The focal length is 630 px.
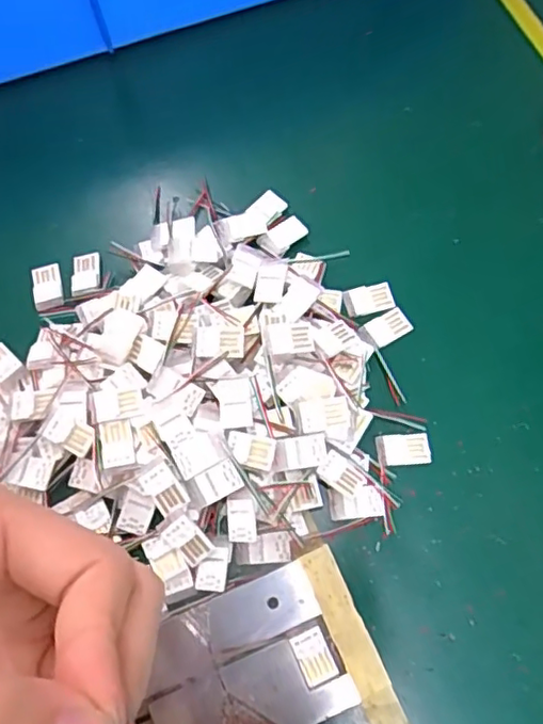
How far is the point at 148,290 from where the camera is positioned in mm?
256

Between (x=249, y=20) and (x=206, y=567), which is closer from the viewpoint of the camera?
(x=206, y=567)

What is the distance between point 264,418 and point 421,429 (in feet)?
0.203

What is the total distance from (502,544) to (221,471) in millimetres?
107

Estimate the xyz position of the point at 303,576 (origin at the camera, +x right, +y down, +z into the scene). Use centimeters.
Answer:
(1.1, 7.4, 21.8)

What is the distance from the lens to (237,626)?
0.701 feet

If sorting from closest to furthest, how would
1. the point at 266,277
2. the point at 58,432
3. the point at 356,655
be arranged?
the point at 356,655 → the point at 58,432 → the point at 266,277

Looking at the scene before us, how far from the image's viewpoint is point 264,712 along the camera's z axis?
0.672 feet

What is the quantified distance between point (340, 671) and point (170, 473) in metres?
0.088

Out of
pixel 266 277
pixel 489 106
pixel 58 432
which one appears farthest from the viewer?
pixel 489 106

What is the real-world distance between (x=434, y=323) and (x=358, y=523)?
0.286 feet

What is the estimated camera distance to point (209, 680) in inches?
8.18

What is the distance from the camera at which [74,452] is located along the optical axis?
23.4 centimetres

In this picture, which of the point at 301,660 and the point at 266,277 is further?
the point at 266,277

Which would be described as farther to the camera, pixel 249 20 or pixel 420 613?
pixel 249 20

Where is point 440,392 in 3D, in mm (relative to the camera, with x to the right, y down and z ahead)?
(67, 12, 249)

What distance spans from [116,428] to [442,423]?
0.405ft

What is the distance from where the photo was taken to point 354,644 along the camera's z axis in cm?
20.9

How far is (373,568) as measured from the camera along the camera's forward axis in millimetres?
229

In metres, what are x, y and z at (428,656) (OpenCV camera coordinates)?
(0.055, 0.103, 0.218)

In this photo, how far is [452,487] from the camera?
0.236m

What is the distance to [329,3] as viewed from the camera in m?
0.317

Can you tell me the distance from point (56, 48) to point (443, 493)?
25.8 cm
